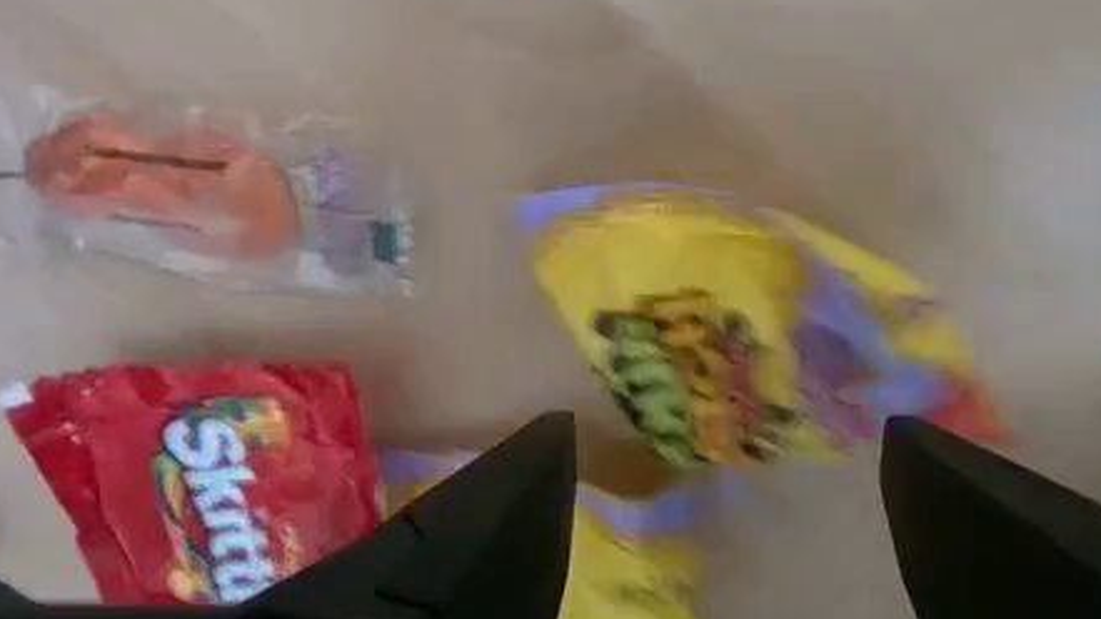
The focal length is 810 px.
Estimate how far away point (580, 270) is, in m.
0.134
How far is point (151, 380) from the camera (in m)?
0.153
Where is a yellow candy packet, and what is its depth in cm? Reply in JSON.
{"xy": [762, 340], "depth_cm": 12.1}
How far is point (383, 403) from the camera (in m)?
0.158
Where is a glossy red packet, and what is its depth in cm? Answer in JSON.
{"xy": [208, 460], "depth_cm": 15.5}
